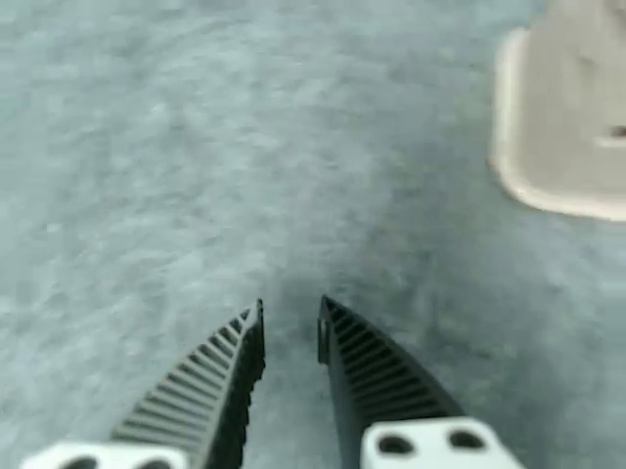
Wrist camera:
Question: Pixel (396, 314) — depth, in centimeters? No need to be exact.
Answer: 15 cm.

Question: Roughly how far is pixel (31, 149) from pixel (194, 21) in the actual scene, in centimeters? No need to be exact.
Answer: 8 cm.

Question: please estimate depth for pixel (456, 252)
[centimeters] No need to be exact.
Answer: 16 cm.

Question: I need the actual distance from pixel (46, 366) to pixel (412, 55), not the on-screen one. [centimeters] No need to be exact.
Answer: 17 cm.

